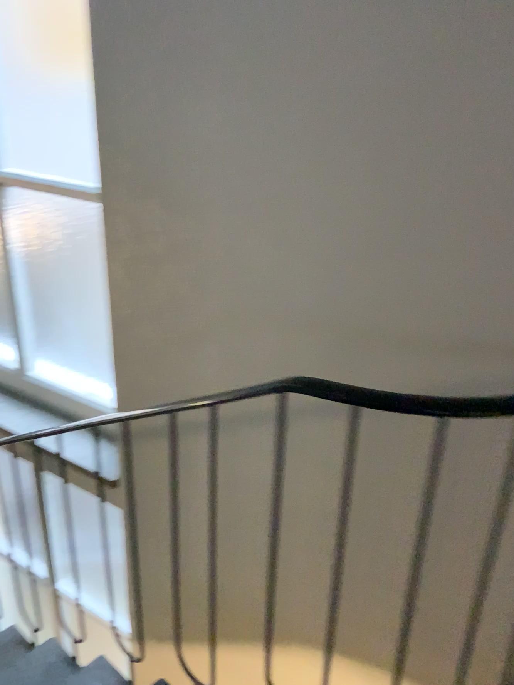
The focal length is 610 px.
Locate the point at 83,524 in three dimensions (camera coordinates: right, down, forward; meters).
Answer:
(-0.84, 0.88, 2.98)

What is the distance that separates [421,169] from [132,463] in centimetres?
137

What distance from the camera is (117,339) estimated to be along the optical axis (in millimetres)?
1939

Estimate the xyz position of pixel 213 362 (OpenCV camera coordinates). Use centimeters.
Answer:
(-12, 6, 174)

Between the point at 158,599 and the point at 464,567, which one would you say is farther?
the point at 158,599

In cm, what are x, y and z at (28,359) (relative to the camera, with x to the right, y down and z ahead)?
(-103, 8, 276)

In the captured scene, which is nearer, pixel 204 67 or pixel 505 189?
pixel 505 189

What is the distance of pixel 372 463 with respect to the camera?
1535 millimetres

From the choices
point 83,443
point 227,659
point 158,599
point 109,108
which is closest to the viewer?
point 109,108

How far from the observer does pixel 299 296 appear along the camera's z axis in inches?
59.3

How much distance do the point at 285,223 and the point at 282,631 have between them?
130cm

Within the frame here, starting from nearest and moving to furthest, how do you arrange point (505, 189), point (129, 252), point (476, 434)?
point (505, 189) → point (476, 434) → point (129, 252)

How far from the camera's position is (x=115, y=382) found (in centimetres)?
201

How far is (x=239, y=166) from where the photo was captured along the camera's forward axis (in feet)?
4.85

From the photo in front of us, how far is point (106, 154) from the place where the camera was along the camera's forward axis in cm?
172

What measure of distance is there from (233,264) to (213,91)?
42 cm

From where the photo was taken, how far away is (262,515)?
1887mm

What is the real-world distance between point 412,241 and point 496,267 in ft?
0.59

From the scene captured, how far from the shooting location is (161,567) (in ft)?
7.22

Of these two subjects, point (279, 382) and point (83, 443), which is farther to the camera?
point (83, 443)

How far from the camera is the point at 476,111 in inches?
45.0

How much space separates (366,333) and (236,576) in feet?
3.36

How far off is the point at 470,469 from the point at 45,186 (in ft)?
5.80
